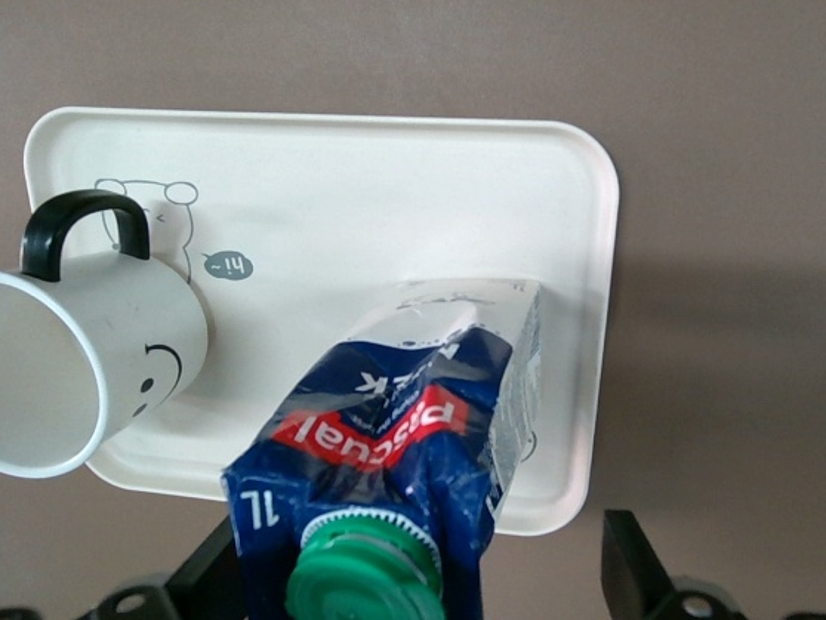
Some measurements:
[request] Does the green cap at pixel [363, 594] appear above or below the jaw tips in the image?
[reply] below
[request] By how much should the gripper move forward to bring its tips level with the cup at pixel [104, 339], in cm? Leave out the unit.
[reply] 8.3
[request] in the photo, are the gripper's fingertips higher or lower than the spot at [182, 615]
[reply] higher
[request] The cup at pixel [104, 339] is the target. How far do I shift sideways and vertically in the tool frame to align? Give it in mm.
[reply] left 146 and up 41
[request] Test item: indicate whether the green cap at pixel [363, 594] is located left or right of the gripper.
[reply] left
